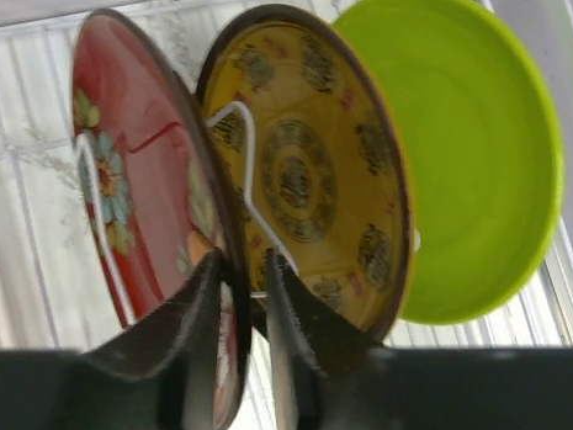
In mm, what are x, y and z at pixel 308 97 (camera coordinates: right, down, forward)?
(9, -47, 192)

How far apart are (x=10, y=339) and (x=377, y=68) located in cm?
22.6

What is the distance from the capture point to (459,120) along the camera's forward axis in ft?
0.676

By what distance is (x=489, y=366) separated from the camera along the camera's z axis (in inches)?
1.40

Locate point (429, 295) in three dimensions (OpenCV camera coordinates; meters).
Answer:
(0.063, 0.036, 0.222)

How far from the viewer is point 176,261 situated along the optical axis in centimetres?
18.2

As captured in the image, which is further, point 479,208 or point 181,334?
point 479,208

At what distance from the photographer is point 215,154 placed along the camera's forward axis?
0.126 m

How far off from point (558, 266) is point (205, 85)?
0.276 meters

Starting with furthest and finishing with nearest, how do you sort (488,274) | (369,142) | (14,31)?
(14,31)
(488,274)
(369,142)

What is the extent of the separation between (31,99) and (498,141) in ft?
0.756

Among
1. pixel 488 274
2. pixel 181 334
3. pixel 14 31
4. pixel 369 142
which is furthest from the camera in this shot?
pixel 14 31

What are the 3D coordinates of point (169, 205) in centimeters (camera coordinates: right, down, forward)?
(-4.3, -0.4, 17.3)

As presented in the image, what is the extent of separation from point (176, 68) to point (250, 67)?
8.2cm

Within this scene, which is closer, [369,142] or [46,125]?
[369,142]

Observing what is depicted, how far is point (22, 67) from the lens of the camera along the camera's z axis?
249 millimetres

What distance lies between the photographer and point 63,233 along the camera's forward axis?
249 mm

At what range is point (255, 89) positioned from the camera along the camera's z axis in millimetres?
215

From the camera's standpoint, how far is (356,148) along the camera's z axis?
17.6 cm

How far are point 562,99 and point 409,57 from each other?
0.679ft

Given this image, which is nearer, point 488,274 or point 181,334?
point 181,334

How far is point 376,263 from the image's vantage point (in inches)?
6.98

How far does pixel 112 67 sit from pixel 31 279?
13.9 centimetres
